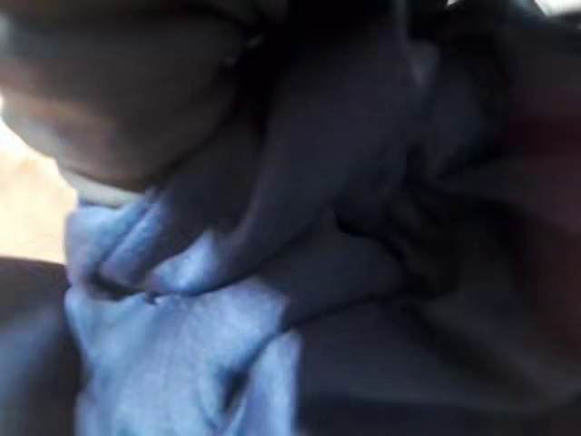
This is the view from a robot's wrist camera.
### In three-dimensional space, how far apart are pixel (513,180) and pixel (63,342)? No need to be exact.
About 125 mm.

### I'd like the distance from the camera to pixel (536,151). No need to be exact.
About 70 mm.

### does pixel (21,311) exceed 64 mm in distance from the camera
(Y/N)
Y.

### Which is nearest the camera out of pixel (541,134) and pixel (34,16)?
Pixel (34,16).

